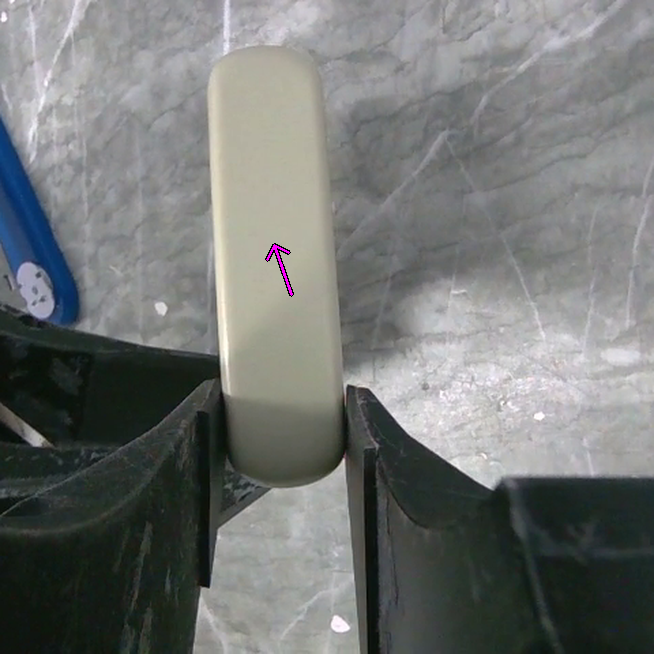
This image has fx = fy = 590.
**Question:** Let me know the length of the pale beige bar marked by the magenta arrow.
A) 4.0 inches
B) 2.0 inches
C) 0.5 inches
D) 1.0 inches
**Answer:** A

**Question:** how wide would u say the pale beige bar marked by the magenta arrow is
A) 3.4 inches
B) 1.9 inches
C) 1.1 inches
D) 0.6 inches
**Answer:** C

